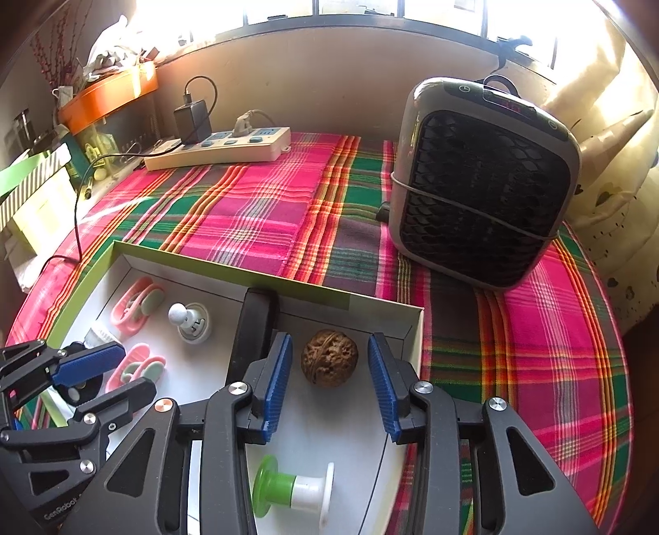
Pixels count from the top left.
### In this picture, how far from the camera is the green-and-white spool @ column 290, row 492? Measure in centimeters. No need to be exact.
About 7 centimeters

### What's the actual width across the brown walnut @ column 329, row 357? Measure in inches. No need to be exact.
About 1 inch

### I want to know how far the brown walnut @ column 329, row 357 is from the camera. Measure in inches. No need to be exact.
About 4 inches

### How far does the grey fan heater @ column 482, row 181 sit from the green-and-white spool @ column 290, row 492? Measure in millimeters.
About 173 millimeters

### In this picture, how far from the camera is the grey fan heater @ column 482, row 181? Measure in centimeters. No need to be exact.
About 11 centimeters

